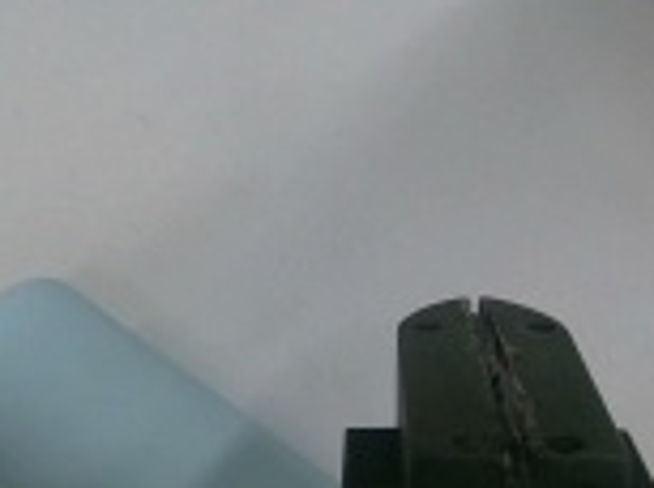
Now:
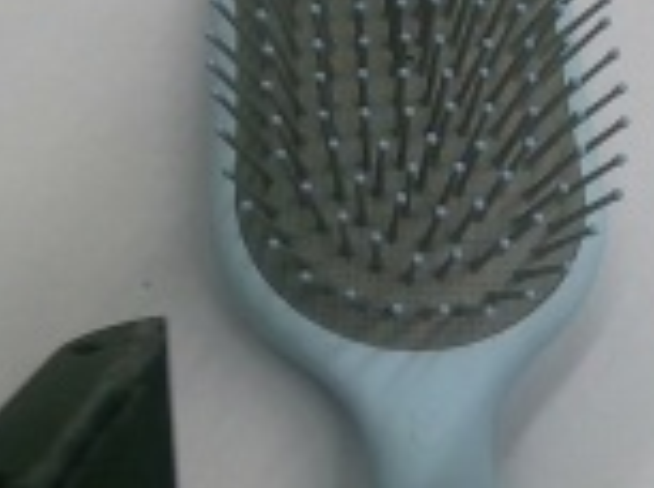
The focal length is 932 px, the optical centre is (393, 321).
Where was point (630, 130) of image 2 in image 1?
out of view
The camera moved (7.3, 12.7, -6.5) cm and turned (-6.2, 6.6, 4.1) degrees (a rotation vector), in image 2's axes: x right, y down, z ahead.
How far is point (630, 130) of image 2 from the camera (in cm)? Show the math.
Match in image 1: out of view, so can't triangulate
Estimated depth ≈ 19.5 cm
